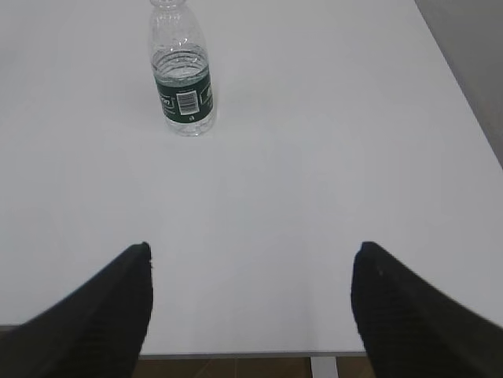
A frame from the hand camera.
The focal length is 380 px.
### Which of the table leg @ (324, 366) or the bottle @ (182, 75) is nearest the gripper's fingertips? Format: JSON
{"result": "table leg"}

